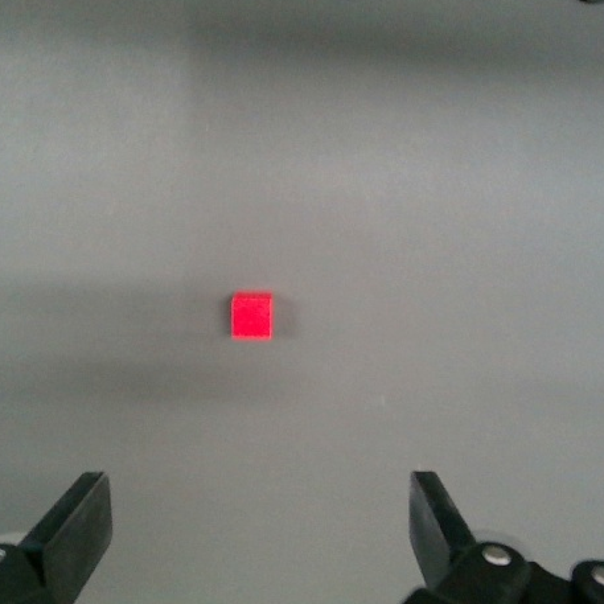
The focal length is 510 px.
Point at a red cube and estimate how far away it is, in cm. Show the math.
Location: (251, 304)
Edges: (251, 291), (251, 339)
Size in the image = 339 - 291 = 48 px
Physical size ≈ 4.5 cm
Distance = focal length * physical size / size in the image = 510 * 4.5 / 48 = 47.8 cm
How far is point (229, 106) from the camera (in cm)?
44.6
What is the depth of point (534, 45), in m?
0.437
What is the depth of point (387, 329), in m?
0.498
